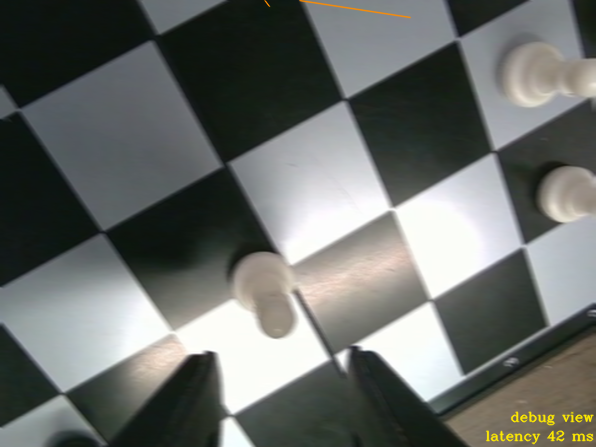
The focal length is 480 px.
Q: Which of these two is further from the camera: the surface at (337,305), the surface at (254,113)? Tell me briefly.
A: The surface at (337,305) is more distant.
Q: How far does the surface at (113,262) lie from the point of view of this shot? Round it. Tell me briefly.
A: Maybe 4 inches.
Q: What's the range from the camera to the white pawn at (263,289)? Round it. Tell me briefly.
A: Around 5 inches.
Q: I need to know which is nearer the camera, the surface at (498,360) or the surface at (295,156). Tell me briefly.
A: It's the surface at (295,156).
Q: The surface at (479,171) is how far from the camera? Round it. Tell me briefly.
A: Around 5 inches.
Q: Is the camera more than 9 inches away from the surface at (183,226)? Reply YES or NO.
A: NO.
